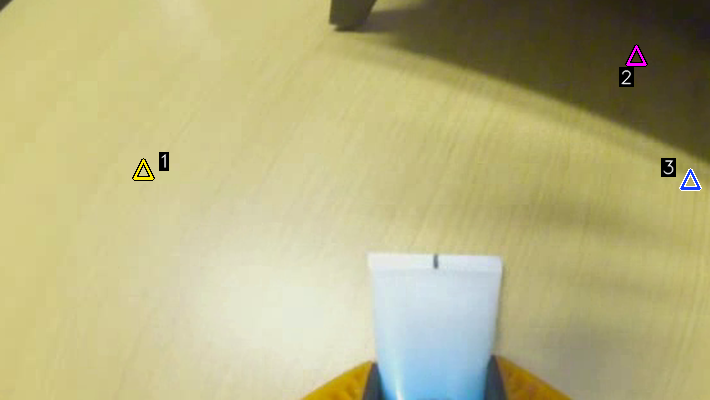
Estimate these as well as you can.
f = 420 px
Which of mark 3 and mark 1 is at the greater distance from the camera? mark 1
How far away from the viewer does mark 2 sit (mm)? 183 millimetres
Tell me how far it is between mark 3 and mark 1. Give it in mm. 280 millimetres
